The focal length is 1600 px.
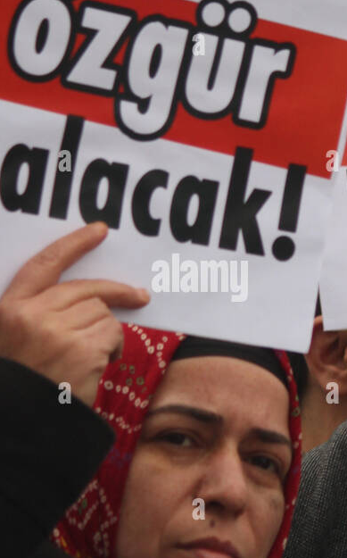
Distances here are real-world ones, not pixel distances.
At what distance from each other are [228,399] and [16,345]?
716 millimetres

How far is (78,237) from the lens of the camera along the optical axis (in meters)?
2.09

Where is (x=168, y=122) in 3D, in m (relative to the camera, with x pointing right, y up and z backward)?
(-0.01, 0.21, -2.20)

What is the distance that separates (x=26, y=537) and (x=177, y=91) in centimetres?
66

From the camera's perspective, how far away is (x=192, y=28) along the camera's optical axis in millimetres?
2230

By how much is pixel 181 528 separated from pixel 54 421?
0.61m

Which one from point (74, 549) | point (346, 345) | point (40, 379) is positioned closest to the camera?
point (40, 379)

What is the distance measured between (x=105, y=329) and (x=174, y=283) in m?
0.17

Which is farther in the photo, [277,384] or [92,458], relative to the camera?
[277,384]

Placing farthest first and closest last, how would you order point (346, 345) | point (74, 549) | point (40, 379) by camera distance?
1. point (346, 345)
2. point (74, 549)
3. point (40, 379)

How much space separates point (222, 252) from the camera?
7.22ft

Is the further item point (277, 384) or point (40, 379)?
point (277, 384)

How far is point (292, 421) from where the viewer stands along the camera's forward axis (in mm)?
2712

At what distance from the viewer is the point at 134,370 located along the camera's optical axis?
262 centimetres

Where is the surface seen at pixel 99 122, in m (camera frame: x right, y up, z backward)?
(-0.10, 0.21, -2.16)

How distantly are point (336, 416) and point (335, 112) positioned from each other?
1333 mm

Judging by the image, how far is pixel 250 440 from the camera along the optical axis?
2.62 m

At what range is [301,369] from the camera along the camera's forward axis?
10.8ft

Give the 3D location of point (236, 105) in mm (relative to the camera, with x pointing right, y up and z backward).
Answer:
(89, 243, -2252)

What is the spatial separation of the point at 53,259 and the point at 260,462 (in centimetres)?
73

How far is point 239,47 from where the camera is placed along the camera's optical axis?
2268 mm

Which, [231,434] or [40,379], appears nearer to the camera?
[40,379]

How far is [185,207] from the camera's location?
86.2 inches
